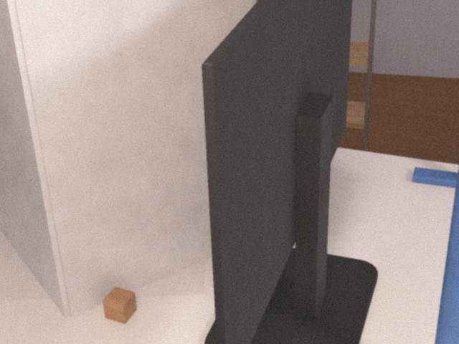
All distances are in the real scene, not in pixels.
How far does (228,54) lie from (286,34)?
16.4 centimetres

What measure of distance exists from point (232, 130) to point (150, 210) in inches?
15.24

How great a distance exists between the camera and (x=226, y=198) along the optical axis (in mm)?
620

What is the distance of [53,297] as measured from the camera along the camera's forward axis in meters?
0.99

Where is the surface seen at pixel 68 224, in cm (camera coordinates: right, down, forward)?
(-18.3, 6.0, 91.4)

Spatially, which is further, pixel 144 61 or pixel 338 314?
pixel 338 314

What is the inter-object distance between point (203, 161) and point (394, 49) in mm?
2767

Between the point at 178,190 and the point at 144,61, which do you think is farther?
the point at 178,190

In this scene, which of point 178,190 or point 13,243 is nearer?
point 178,190

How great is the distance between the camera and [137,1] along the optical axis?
842 mm

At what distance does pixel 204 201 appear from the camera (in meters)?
1.02

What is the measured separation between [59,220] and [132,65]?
194 mm

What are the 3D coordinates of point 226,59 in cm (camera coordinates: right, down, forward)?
(-0.2, -8.0, 57.0)

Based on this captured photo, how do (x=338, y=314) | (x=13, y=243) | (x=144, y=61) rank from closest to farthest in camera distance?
(x=144, y=61)
(x=338, y=314)
(x=13, y=243)

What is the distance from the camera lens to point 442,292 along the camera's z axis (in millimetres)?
787

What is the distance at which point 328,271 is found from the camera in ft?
3.35

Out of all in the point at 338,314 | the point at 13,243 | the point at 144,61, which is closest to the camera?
the point at 144,61

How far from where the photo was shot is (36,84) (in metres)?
0.82

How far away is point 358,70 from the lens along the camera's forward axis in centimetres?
368.0

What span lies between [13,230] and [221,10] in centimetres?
41.1

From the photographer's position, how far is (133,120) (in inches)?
35.57

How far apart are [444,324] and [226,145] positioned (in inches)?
13.46

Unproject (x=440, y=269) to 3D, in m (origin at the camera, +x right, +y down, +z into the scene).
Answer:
(0.272, 0.126, 1.032)
